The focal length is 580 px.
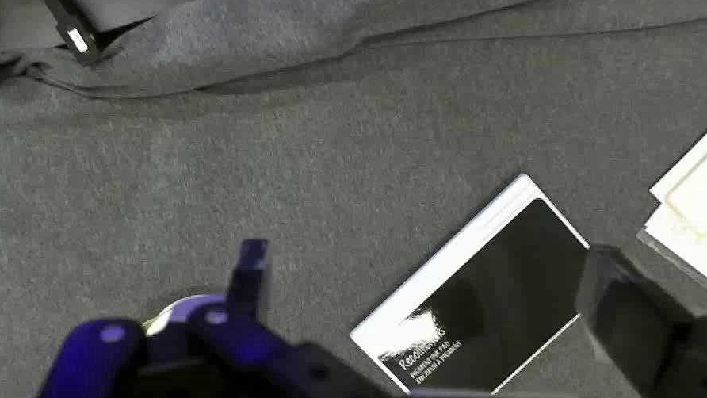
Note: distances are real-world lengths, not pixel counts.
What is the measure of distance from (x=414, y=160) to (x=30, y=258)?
0.317m

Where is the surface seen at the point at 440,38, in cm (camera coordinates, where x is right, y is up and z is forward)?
(6.9, 12.8, 46.9)

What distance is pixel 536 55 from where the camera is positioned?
0.482 metres

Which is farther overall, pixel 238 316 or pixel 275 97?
pixel 275 97

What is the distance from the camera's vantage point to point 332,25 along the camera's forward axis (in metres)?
0.441

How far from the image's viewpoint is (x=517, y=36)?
477mm

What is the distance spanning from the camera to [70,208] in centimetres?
44.9

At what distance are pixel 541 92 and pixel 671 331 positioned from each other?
386 mm

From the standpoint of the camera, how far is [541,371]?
20.45 inches

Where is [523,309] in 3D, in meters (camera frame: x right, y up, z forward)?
(0.145, -0.095, 0.507)

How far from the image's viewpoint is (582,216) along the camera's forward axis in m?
0.506

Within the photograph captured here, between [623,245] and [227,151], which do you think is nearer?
[227,151]

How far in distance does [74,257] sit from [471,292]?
1.073 feet

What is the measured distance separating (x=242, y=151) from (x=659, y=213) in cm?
35.9

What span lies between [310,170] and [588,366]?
302 millimetres

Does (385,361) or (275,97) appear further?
(385,361)

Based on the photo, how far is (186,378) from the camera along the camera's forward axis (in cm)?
11.0

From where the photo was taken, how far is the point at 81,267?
456 millimetres

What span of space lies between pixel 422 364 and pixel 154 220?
25.5 cm

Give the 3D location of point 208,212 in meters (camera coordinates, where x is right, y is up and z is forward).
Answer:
(-0.118, -0.011, 0.464)

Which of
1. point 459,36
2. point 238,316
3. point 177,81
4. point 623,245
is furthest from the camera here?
point 623,245

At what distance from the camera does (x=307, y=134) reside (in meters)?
0.466

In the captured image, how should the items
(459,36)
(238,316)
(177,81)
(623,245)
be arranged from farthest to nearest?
(623,245) > (459,36) > (177,81) > (238,316)
